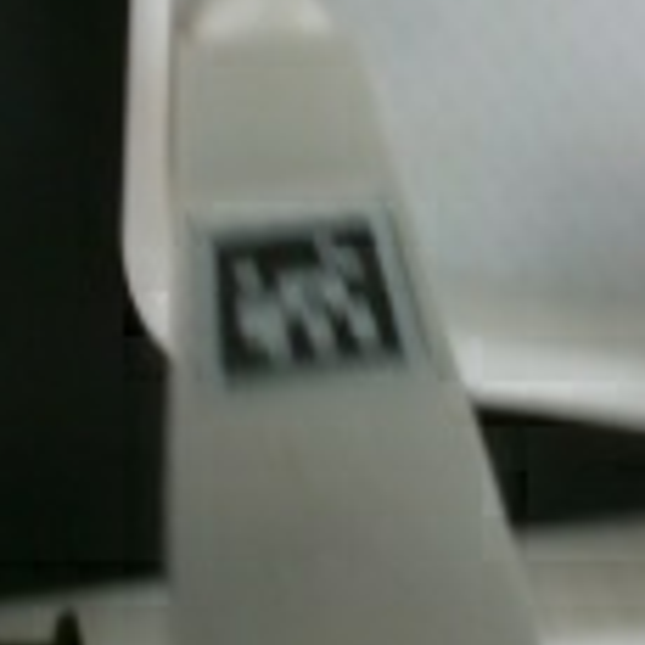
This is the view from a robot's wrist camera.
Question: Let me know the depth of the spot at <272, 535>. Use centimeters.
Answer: 8.4 cm

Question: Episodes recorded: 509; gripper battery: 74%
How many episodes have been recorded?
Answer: 509 episodes

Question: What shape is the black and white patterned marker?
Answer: The marker is roughly square.

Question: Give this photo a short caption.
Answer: Blurry marker on a pale strip

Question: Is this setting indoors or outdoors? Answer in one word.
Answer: Indoors

